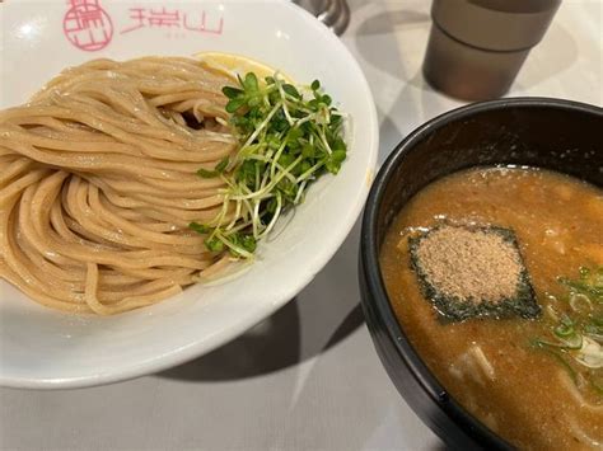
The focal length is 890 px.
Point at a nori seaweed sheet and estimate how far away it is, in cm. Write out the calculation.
Location: (481, 306)
Endpoints: (412, 268), (540, 306)
Apparent size = sqrt((540 - 412)**2 + (306 - 268)**2) = 134 px
Real size ~ 5.4 cm
Distance = focal length * real size / apparent size = 890 * 5.4 / 134 = 35.9 cm
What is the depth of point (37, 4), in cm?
43.3
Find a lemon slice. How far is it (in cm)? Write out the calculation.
Location: (237, 65)
Endpoints: (194, 55), (290, 78)
Apparent size = sqrt((290 - 194)**2 + (78 - 55)**2) = 99 px
Real size ~ 4.9 cm
Distance = focal length * real size / apparent size = 890 * 4.9 / 99 = 44.1 cm
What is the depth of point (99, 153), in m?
0.37
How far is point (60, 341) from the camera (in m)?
0.33
